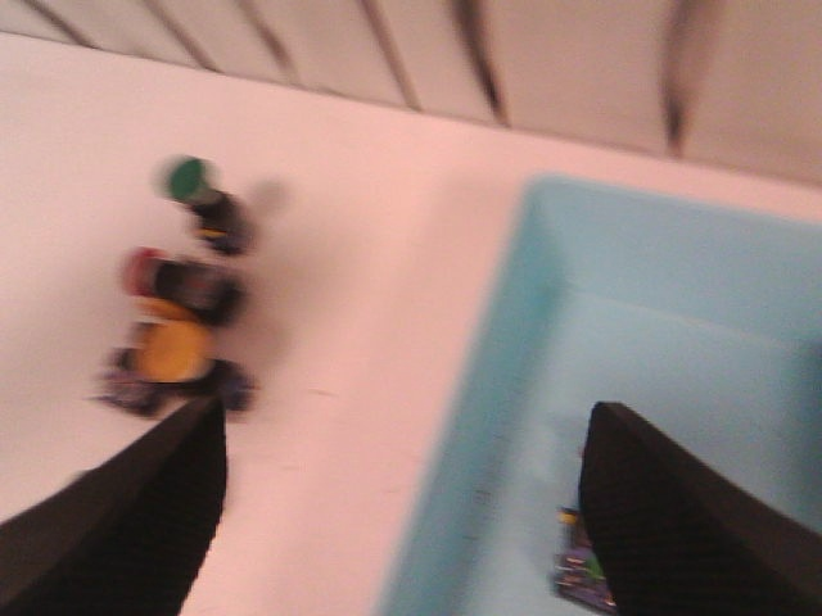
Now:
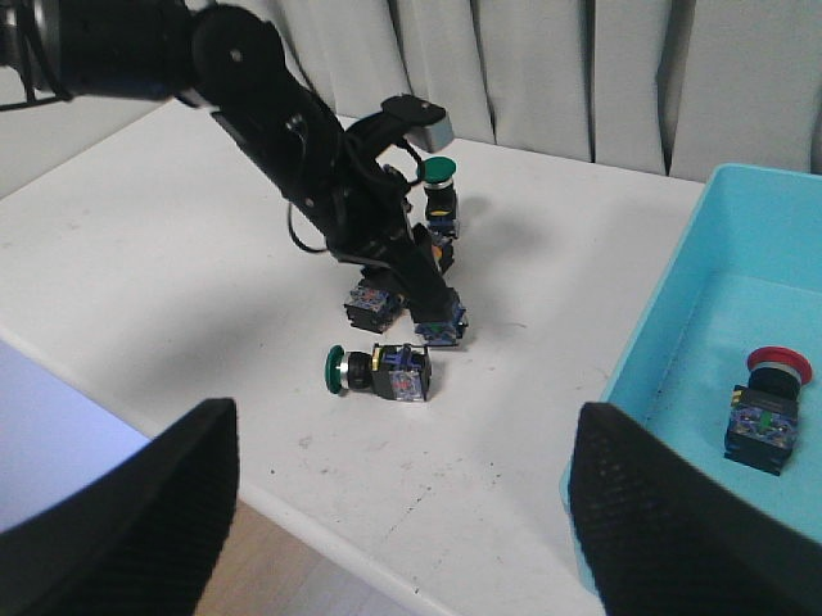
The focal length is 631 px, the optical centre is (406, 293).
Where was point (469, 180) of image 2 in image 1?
[256, 155]
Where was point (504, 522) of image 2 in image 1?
out of view
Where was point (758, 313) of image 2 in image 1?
[603, 350]
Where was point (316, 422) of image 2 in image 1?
hidden
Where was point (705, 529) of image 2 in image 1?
on the gripper
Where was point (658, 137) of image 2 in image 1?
[481, 86]
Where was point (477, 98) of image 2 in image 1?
[248, 33]
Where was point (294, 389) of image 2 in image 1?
hidden
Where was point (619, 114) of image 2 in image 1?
[427, 59]
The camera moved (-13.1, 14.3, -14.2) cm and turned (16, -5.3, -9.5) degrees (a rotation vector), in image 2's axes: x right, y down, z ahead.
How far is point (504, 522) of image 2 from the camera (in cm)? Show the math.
Same point in image 1: out of view, so can't triangulate
Depth ≈ 40.8 cm
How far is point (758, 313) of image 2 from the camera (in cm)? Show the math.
Same point in image 1: (603, 350)
Lens distortion: small
Corrected for the turn = (603, 350) rotated by (-16, 5.3, 9.5) degrees = (658, 584)
Disparity in y = 584 − 313 = 271 px
Pixels from centre = 584 − 293 = 291 px
Depth = (focal length × move down − pixels from centre × move ahead) ÷ disparity = (631 × 14.3 − 291 × (-14.2)) ÷ 271 = (9023.3 − (-4132.2)) ÷ 271 = 13155.5 ÷ 271 = 48.5 cm
